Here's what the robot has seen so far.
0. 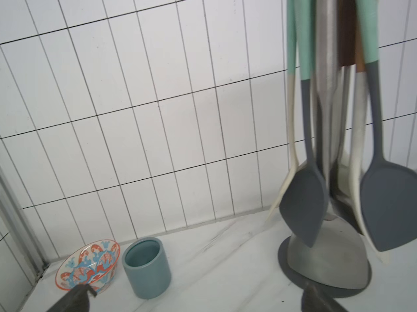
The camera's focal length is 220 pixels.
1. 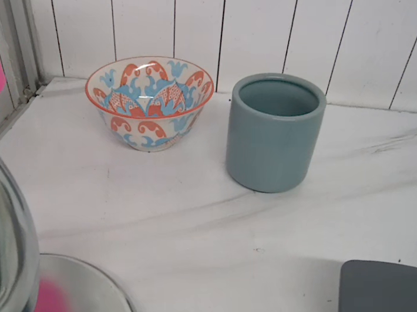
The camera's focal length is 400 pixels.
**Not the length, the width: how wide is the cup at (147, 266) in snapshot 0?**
roughly 72 millimeters

